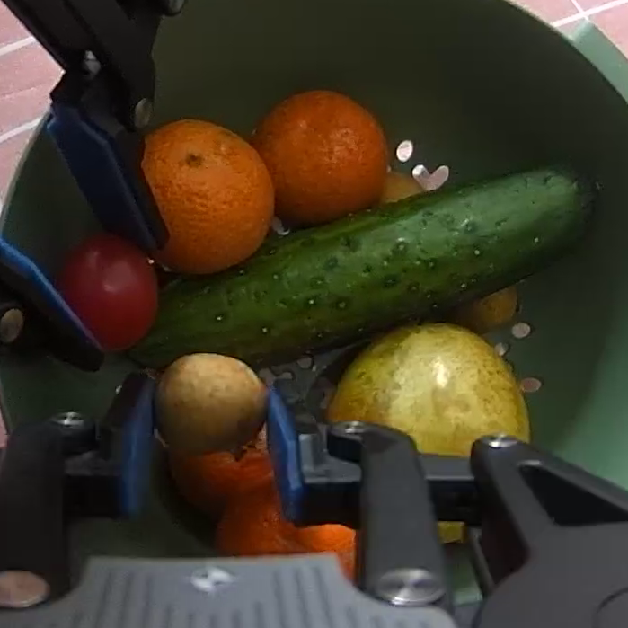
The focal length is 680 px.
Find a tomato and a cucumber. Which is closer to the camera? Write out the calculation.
Tomato: pixel (110, 290), depth ≈ 16.4 cm
Cucumber: pixel (366, 259), depth ≈ 19.0 cm
Comparison: 16.4 < 19.0
Closer: tomato
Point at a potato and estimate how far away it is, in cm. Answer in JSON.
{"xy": [210, 402], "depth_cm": 14.0}
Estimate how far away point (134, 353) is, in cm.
20.0
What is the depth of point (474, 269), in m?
0.184
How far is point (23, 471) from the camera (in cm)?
8.4
